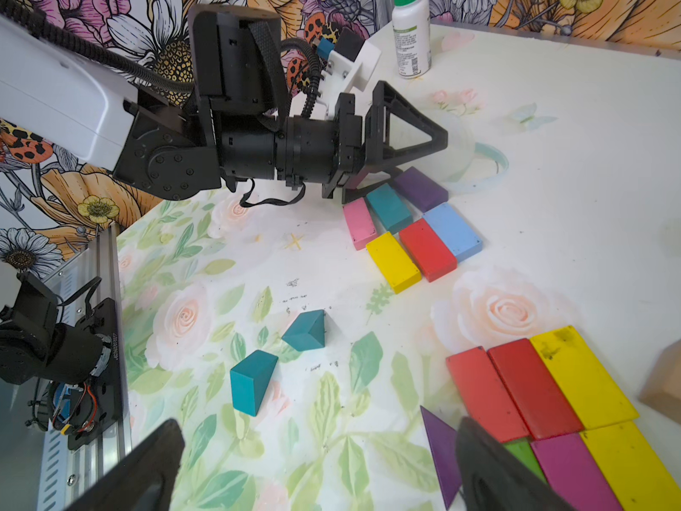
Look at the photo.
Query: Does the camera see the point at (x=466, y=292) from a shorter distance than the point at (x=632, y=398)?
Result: No
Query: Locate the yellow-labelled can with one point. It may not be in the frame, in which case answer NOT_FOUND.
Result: NOT_FOUND
